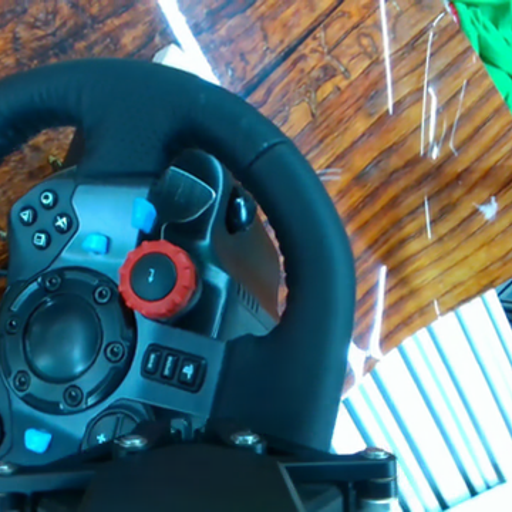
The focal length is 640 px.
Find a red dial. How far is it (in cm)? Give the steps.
Location: (157, 275)
Edges: (124, 263), (192, 297)
Span in the image = √((192 - 124)² + (297 - 263)²) = 76 px
Real span ≈ 3.5 cm
Distance = focal length × real span / span in the image = 640 × 3.5 / 76 = 29.5 cm
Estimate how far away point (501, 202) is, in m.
0.547
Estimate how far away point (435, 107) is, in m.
0.584
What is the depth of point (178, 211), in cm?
32.4
